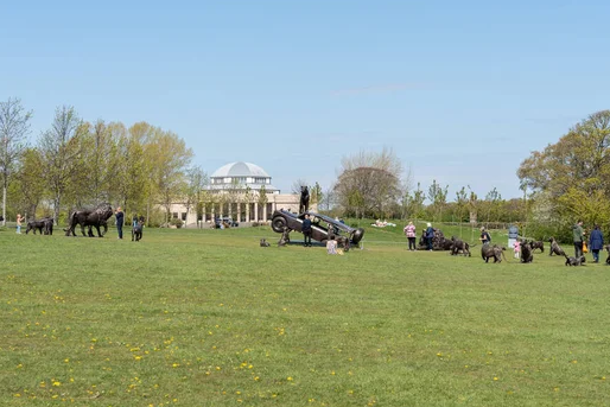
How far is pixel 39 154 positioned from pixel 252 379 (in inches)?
2115

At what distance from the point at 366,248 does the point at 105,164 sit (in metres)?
31.0

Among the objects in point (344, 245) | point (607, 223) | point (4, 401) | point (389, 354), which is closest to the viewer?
point (4, 401)

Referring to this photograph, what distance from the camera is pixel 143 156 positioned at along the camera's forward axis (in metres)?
77.0

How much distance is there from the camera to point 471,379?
471 inches

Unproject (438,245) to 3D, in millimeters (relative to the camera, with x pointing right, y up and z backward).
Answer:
(7948, -2473, -46027)

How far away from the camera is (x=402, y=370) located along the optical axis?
40.2 ft

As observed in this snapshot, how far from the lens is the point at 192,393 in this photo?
1055 cm

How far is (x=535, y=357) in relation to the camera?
13.7 metres

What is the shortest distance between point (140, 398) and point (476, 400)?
14.9 feet

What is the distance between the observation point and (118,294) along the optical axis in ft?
60.0

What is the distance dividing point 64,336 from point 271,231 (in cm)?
5467

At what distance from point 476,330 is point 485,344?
148 cm

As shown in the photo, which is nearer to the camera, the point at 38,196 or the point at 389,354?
the point at 389,354

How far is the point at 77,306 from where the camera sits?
16.5 meters

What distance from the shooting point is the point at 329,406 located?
10167mm

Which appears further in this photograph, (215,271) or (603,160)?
(603,160)

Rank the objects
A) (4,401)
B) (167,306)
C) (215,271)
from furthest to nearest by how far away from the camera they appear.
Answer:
1. (215,271)
2. (167,306)
3. (4,401)

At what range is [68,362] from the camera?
1181cm

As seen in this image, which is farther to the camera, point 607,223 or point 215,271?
point 607,223

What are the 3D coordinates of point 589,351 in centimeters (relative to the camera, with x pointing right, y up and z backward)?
(528, -276, -1433)

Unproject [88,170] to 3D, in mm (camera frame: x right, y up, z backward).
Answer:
(-16641, 2557, -60085)

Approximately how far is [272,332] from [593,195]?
60121mm
